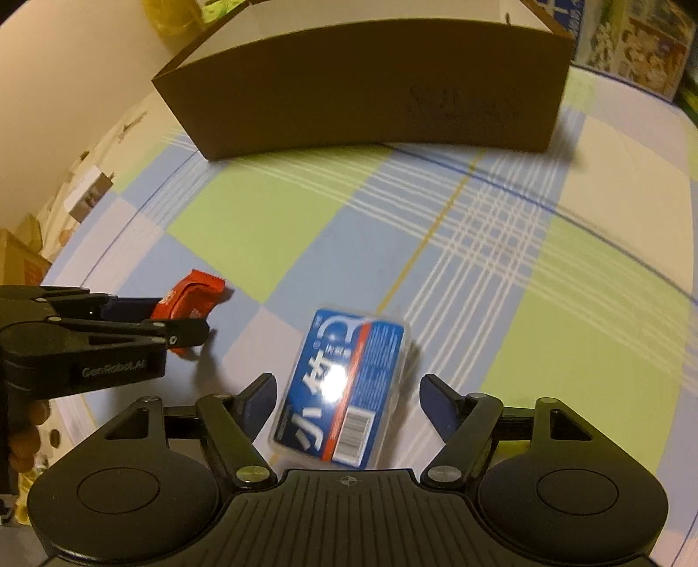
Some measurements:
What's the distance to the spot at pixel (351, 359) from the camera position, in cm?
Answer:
About 15.2 cm.
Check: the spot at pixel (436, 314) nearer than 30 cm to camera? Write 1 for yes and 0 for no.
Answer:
1
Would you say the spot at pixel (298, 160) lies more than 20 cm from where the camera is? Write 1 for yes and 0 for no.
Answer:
1
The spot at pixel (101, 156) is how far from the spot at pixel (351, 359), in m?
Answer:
1.557 m or so.
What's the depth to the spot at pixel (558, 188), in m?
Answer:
Somewhere near 0.216 m.
